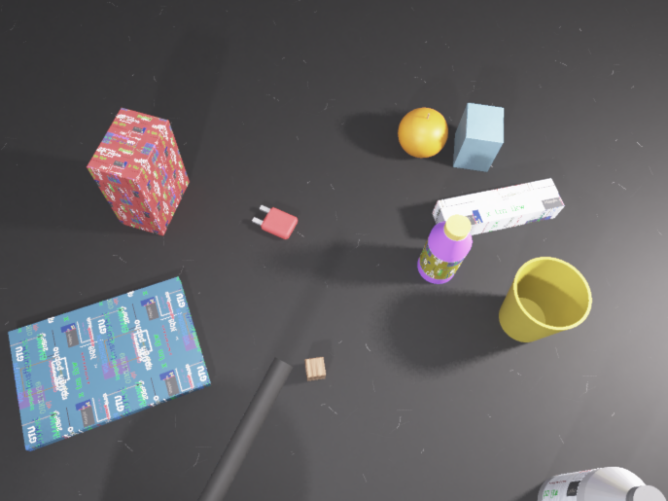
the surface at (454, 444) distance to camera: 689 millimeters
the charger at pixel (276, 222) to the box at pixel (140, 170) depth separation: 129 millimeters
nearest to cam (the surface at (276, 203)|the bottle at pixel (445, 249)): The bottle at pixel (445, 249)
